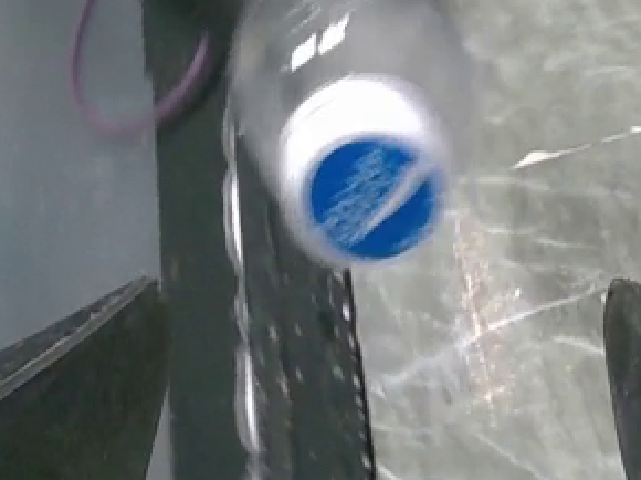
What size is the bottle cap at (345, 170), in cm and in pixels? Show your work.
True span ~ 3.0 cm
Opposite edges: (281, 170), (447, 170)
Span in pixels = 447 - 281 = 166 px
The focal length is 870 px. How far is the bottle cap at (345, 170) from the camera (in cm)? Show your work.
Distance = focal length * true span / span in pixels = 870 * 3.0 / 166 = 15.7 cm
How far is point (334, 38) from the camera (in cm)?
19.2
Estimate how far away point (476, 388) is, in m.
0.439
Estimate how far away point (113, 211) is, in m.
0.558
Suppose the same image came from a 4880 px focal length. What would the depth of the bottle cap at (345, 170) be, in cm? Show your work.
Distance = focal length * true span / span in pixels = 4880 * 3.0 / 166 = 88.2 cm
